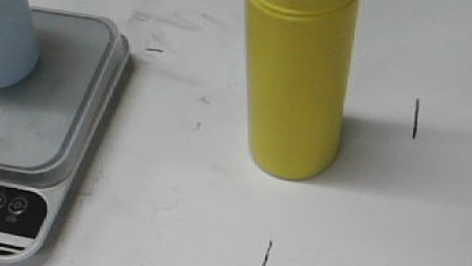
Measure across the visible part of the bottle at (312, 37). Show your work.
True span ≈ 5.8 cm
Endpoints: (246, 37), (353, 37)
Apparent span = 353 - 246 = 107 px
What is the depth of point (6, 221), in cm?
41.6
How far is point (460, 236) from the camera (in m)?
0.428
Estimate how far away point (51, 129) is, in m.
0.435
